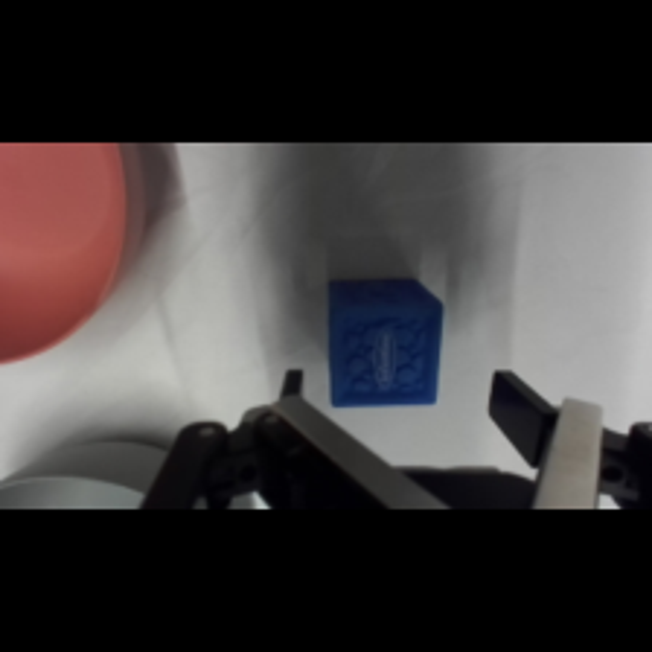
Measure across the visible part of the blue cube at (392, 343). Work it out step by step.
Physical span ~ 5.2 cm
Edge pixels: (330, 343), (438, 343)
Span in the image = 438 - 330 = 108 px
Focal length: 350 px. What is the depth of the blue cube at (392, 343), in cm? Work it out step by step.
Distance = focal length * physical span / span in the image = 350 * 5.2 / 108 = 16.9 cm
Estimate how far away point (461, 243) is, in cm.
19.6
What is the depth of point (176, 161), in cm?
18.4
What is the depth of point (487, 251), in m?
0.198
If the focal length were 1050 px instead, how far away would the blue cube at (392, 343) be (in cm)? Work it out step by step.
Distance = focal length * physical span / span in the image = 1050 * 5.2 / 108 = 50.6 cm
